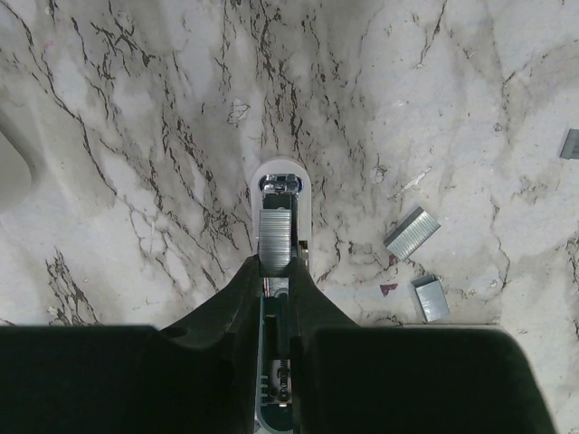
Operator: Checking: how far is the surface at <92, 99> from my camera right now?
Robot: about 15.2 cm
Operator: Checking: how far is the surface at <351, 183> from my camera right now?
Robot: about 16.6 cm
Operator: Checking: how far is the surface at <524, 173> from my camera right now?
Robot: about 16.5 cm
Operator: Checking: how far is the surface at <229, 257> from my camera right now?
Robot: about 18.0 cm
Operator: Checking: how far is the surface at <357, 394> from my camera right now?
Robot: about 3.0 cm
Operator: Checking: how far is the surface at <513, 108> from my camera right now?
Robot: about 15.4 cm
